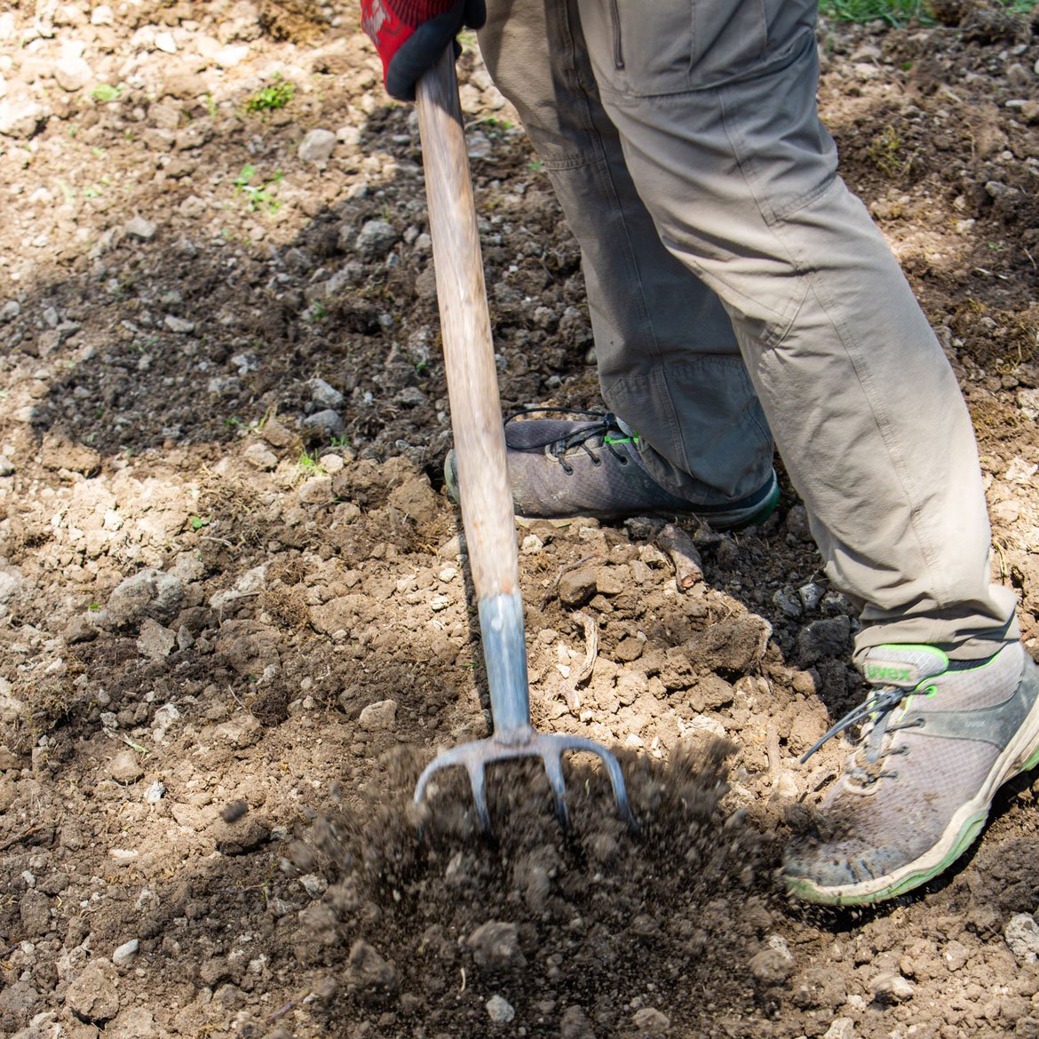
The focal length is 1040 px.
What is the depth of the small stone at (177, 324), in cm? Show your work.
Edges: (163, 320), (194, 330)
Actual span: about 10.1 cm
Span in pixels = sqrt((194 - 163)^2 + (330 - 320)^2) = 33 px
Depth = focal length * actual span / span in pixels = 1040 * 10.1 / 33 = 318.3 cm
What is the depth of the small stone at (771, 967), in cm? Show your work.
Edges: (748, 964), (794, 964)
Actual span: about 7.6 cm
Span in pixels = 794 - 748 = 46 px
Depth = focal length * actual span / span in pixels = 1040 * 7.6 / 46 = 171.8 cm
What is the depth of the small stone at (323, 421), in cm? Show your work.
Edges: (301, 425), (342, 421)
Actual span: about 11.5 cm
Span in pixels = sqrt((342 - 301)^2 + (425 - 421)^2) = 41 px
Depth = focal length * actual span / span in pixels = 1040 * 11.5 / 41 = 291.7 cm
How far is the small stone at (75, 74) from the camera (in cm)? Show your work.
Edges: (54, 74), (92, 74)
Actual span: about 14.4 cm
Span in pixels = 92 - 54 = 38 px
Depth = focal length * actual span / span in pixels = 1040 * 14.4 / 38 = 394.1 cm
